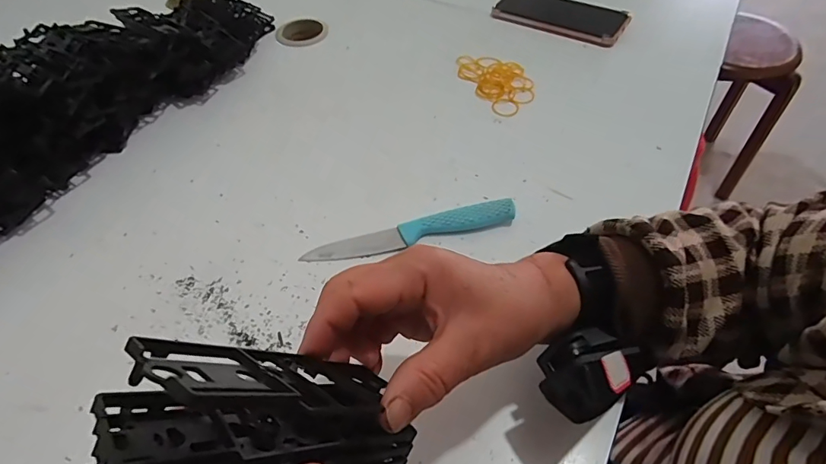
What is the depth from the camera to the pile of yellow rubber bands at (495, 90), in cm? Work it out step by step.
Opposite edges: (460, 56), (516, 113)
True size parallel to the image plane ≈ 9.2 cm
Size in the image = √((516 - 460)² + (113 - 56)²) = 80 px
Focal length ≈ 460 px
Depth = focal length × true size / size in the image = 460 × 9.2 / 80 = 52.9 cm
